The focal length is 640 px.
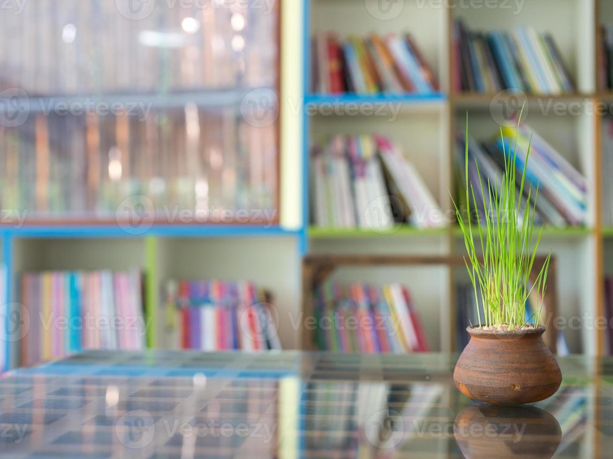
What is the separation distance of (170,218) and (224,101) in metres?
0.46

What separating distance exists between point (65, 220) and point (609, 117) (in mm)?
2014

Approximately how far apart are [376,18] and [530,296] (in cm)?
119

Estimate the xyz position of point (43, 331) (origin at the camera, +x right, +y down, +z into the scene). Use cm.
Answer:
(-94, 37, 228)

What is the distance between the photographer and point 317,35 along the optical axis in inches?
93.9

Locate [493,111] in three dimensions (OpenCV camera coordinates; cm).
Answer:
(68, -43, 235)

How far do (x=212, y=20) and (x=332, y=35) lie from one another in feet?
1.46

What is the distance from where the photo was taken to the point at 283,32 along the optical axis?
89.2 inches

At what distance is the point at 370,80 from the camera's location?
2.30m

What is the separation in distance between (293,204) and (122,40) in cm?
87

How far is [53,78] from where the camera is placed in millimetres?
2329

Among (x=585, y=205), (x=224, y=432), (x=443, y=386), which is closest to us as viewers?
(x=224, y=432)

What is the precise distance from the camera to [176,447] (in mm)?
625

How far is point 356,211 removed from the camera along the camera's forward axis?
2.27m

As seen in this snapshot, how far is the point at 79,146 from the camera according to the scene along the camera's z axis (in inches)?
91.9

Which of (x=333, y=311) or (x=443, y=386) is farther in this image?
(x=333, y=311)

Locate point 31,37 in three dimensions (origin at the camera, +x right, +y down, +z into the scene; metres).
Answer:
(-1.01, -0.71, 2.34)

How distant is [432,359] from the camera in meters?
1.16

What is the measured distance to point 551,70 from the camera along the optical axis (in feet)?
7.47

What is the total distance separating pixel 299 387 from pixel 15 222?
69.3 inches

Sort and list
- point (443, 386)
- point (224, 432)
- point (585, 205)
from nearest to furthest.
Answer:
point (224, 432) < point (443, 386) < point (585, 205)

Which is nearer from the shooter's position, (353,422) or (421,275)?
(353,422)
